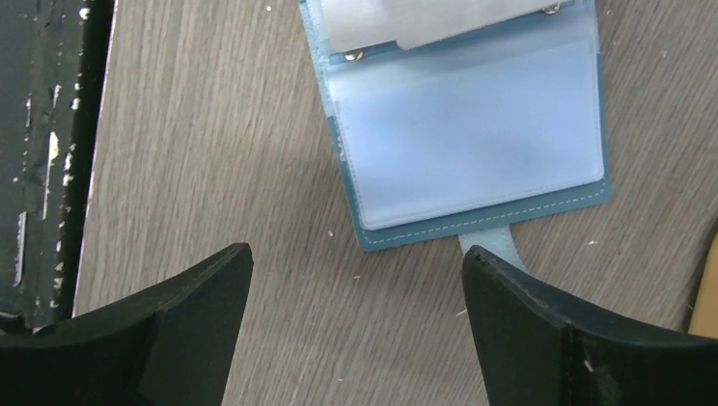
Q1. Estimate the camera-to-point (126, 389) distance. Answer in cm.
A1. 7.2 cm.

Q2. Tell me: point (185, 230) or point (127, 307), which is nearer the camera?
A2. Point (127, 307).

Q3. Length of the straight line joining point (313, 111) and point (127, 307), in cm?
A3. 10.3 cm.

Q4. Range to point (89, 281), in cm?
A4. 19.5 cm.

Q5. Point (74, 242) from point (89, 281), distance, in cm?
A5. 1.9 cm.

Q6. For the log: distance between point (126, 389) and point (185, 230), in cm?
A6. 12.0 cm.

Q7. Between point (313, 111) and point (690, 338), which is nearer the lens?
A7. Point (690, 338).

